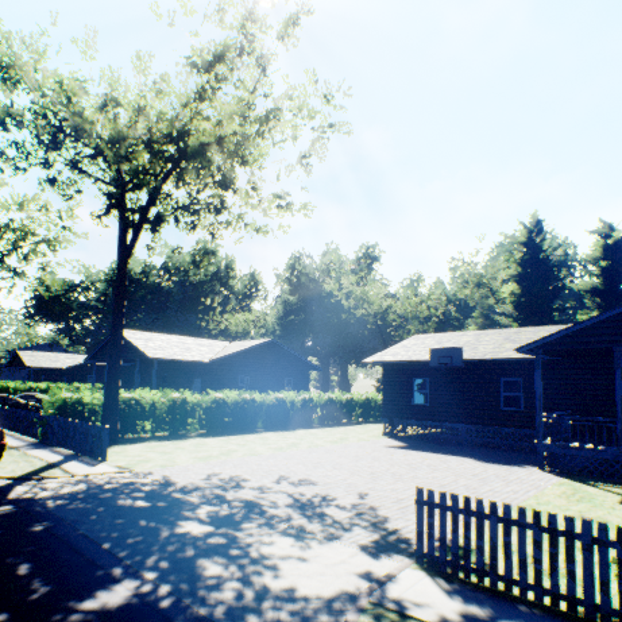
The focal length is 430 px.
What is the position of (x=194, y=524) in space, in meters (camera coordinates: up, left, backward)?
(-4.32, 2.34, -8.37)

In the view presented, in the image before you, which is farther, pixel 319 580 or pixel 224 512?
pixel 224 512

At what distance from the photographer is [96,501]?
981cm

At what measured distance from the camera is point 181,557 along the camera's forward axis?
6.74 meters

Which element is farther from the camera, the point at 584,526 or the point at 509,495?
the point at 509,495

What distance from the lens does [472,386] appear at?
2265 cm

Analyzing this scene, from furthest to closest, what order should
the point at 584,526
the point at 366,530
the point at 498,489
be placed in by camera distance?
the point at 498,489, the point at 366,530, the point at 584,526

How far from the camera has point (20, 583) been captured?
5.77m

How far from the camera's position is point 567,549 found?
212 inches

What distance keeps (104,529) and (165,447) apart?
1135 centimetres

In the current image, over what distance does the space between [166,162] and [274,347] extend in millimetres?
21280

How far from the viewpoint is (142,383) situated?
39.6 metres

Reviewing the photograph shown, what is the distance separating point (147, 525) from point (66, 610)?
3.12m

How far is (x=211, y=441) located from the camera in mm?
20966

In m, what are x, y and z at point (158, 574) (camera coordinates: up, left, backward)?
(-3.95, 2.28, -6.15)

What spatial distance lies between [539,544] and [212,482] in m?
9.18

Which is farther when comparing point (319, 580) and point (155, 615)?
point (319, 580)

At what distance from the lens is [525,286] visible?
53.0 metres

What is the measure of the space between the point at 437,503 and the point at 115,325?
17.4 m

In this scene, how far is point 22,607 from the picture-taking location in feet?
16.8

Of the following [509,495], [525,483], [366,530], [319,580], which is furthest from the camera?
[525,483]

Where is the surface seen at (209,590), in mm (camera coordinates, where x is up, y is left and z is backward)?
(-3884, 1401, -5682)

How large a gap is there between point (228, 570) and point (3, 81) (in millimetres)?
24146
